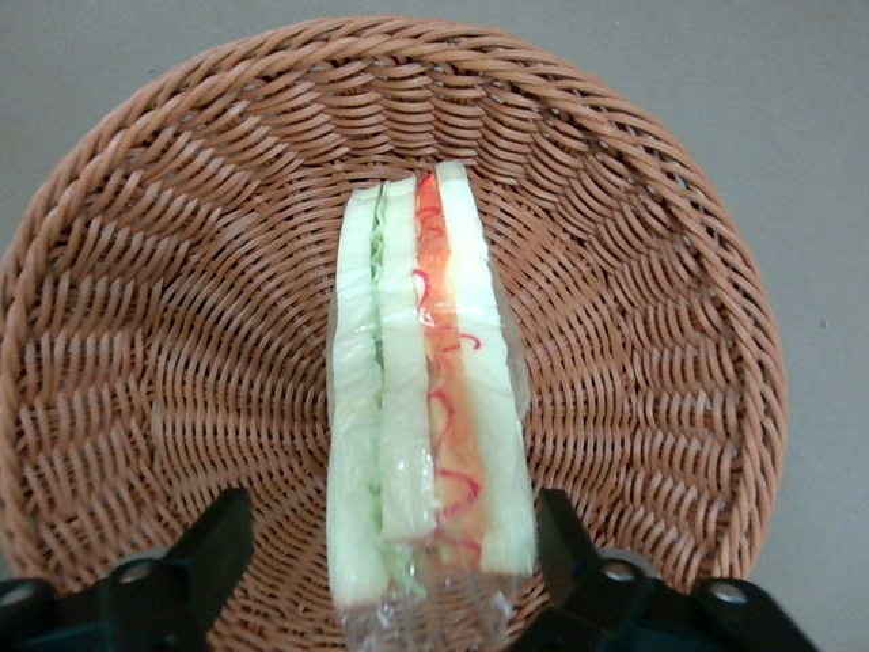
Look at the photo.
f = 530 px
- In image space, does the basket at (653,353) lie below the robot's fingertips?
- No.
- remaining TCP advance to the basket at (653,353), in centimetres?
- It's 6.2 cm.
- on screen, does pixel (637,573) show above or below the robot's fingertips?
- Pixel (637,573) appears below the robot's fingertips in the photo.
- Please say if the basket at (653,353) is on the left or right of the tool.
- Easy: right.
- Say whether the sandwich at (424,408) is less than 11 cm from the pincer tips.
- Yes.
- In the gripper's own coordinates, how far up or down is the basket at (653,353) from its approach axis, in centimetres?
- It's 3.4 cm up.
